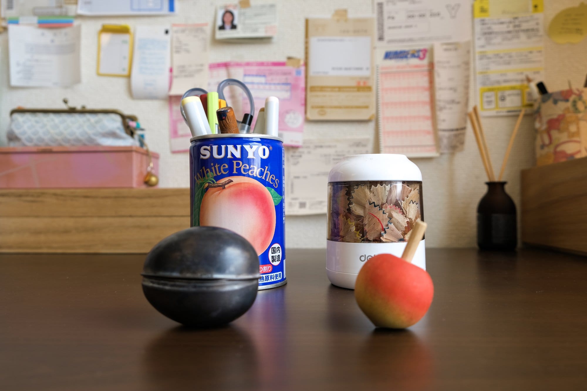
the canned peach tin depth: 443mm
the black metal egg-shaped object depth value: 356mm
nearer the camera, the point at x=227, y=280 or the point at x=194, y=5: the point at x=227, y=280
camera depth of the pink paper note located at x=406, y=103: 758mm
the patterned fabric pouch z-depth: 696mm
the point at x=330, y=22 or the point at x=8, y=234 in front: the point at x=8, y=234
